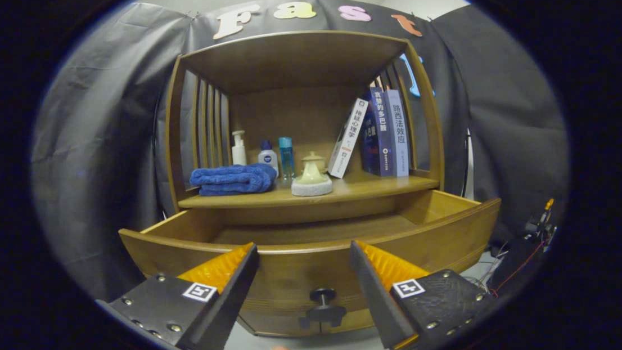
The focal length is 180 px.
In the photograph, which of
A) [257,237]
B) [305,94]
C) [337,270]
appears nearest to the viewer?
[337,270]

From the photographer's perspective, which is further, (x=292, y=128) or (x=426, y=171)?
(x=292, y=128)

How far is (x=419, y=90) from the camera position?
12.39 inches

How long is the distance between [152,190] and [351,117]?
0.829 metres

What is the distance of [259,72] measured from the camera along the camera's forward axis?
17.78 inches

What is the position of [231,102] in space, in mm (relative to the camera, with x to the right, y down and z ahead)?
(-303, -321, 614)

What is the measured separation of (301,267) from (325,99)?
641 millimetres

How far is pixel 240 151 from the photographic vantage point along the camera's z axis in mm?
562

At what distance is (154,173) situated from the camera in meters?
0.587

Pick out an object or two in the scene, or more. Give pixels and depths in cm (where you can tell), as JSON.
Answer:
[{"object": "folded blue towel", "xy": [233, 179], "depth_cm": 34.5}, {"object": "drawer", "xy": [447, 240]}, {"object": "wooden cabinet", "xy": [301, 133], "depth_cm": 64.7}, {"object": "white pump bottle", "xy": [238, 148], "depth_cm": 55.7}, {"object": "slim blue bottle", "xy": [286, 157], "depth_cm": 56.7}, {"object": "dark knob", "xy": [323, 296]}]

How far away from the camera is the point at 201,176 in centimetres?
34.8

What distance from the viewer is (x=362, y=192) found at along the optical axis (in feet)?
1.021

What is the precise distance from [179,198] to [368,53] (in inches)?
23.59

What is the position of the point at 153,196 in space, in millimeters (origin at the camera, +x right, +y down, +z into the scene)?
(-667, 107, 566)

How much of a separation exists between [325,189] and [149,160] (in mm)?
772

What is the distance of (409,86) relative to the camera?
663mm

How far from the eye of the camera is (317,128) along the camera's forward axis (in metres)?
0.646

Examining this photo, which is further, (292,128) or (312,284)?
(292,128)
